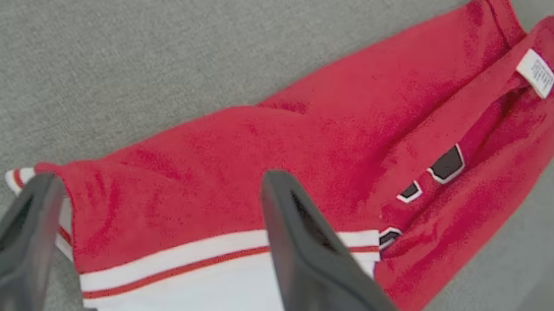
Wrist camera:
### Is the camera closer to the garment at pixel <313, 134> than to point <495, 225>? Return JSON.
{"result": true}

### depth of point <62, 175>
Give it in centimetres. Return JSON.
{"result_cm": 19.3}

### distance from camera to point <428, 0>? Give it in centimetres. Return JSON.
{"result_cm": 44.9}

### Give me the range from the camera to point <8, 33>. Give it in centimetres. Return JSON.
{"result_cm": 23.1}

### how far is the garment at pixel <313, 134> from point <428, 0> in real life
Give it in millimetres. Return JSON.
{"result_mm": 224}

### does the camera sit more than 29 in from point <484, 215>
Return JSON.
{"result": false}

